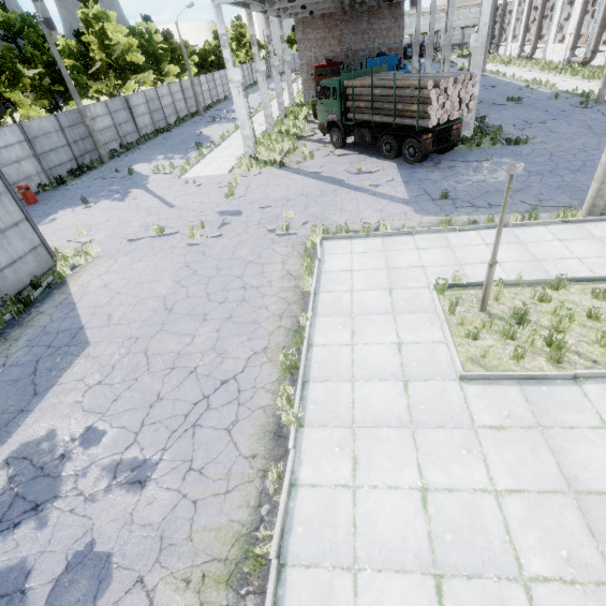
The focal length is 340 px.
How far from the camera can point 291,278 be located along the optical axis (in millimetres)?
10055

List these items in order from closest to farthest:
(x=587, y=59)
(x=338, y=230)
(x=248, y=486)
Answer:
(x=248, y=486), (x=338, y=230), (x=587, y=59)

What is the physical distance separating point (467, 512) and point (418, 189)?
12324mm

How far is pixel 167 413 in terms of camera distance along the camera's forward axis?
6.86 metres

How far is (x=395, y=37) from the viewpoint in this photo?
107 ft

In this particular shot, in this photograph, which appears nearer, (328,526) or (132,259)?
(328,526)

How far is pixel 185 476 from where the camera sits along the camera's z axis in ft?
19.0

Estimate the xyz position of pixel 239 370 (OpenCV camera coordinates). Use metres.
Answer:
(-1.35, 1.44, 7.48)

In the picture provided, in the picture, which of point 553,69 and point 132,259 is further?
point 553,69

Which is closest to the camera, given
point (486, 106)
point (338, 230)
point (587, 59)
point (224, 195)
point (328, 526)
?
point (328, 526)

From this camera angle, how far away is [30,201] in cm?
1948

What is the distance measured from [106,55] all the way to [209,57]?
34.7 meters

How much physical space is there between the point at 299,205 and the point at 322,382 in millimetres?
9442

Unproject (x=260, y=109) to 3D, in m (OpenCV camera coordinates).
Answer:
(-4.77, -21.70, 37.86)

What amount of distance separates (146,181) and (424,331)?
63.2ft

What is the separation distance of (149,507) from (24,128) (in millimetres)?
24992

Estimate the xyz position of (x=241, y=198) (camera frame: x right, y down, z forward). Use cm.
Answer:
(-283, -488, 1595)

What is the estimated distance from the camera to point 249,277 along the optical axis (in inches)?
410

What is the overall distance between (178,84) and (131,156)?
18.3 meters

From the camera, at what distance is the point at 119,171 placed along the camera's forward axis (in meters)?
23.5

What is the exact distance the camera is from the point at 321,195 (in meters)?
15.0

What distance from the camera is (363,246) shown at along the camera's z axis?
10966mm

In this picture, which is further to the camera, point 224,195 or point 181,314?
point 224,195
